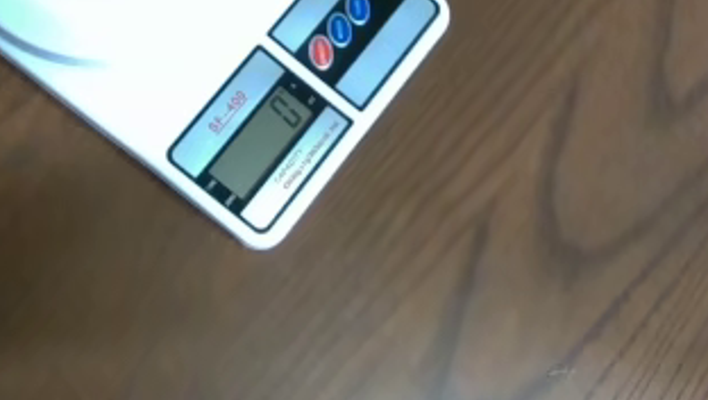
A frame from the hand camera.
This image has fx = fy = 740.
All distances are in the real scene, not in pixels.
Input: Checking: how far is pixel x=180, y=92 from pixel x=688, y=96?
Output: 25.3 centimetres
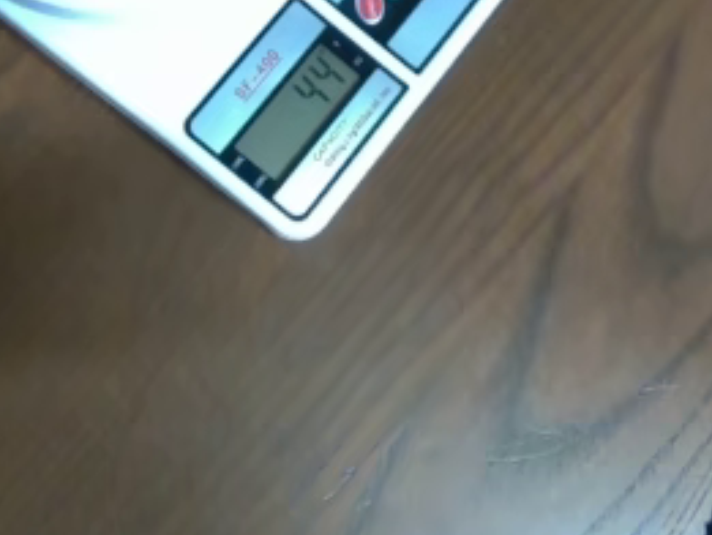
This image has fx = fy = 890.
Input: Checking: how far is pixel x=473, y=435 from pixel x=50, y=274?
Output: 16.5 centimetres
